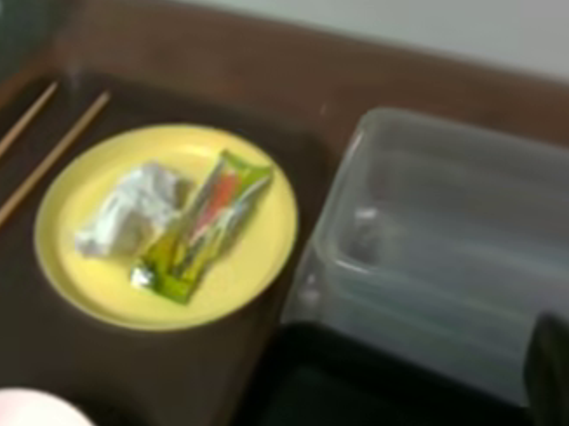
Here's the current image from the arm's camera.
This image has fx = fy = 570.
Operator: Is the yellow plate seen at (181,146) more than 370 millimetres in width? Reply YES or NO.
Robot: NO
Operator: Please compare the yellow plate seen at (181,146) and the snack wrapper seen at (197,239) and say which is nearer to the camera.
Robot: The snack wrapper
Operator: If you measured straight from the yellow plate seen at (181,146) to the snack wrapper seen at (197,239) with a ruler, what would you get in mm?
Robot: 102 millimetres
